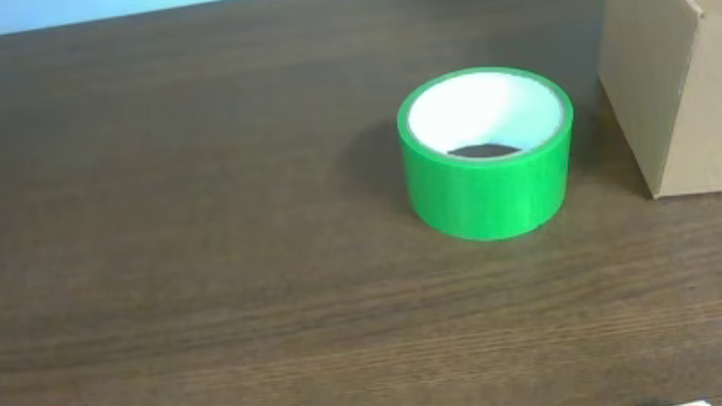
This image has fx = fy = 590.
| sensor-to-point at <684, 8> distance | 10 inches |
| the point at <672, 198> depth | 12 inches |
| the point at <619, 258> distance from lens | 11 inches |
